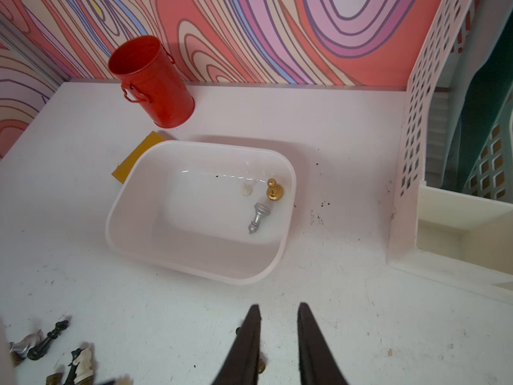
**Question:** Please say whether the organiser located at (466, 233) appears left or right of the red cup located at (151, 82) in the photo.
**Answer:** Right.

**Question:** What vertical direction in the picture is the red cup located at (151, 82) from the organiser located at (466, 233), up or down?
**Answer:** Up.

